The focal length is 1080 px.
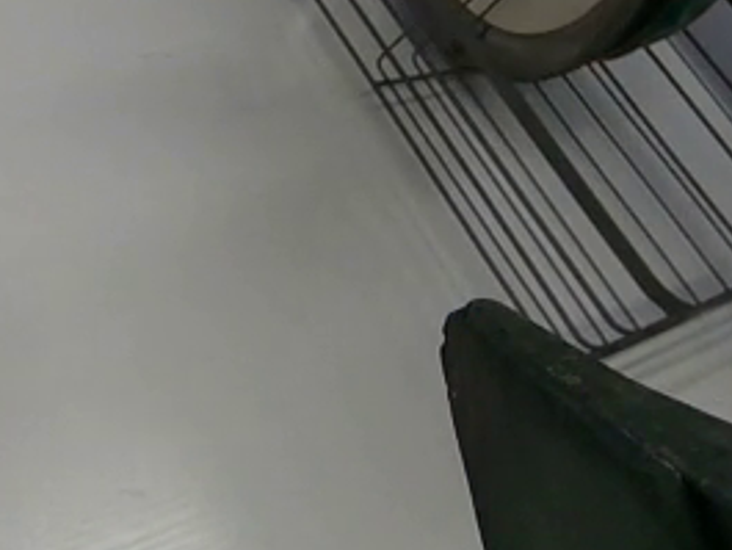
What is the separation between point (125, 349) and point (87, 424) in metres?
0.04

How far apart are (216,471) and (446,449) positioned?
123 mm

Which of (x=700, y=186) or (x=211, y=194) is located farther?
(x=700, y=186)

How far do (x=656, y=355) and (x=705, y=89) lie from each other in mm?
286

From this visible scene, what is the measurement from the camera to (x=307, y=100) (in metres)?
0.63

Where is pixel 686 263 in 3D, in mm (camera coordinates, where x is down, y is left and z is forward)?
(-9, -197, 716)

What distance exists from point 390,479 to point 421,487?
0.02 m

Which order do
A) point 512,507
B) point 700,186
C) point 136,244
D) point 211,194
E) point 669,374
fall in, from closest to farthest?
point 512,507, point 136,244, point 211,194, point 669,374, point 700,186

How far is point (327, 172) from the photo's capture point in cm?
60.3

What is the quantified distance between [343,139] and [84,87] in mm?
155

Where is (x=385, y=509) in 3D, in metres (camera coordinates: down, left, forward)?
(0.106, -0.007, 0.509)

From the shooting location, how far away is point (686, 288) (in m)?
0.70

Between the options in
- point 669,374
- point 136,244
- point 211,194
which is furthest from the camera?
point 669,374

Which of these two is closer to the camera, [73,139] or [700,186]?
[73,139]

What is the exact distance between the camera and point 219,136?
0.58 metres

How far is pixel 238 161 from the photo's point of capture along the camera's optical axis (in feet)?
1.89

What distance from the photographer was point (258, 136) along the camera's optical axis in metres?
0.59

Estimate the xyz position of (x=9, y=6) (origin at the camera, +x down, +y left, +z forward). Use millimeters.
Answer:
(-143, 190, 550)

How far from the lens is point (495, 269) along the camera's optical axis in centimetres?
62.9

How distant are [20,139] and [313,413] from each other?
194 mm

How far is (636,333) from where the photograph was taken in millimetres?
637

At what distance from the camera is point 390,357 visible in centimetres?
55.6
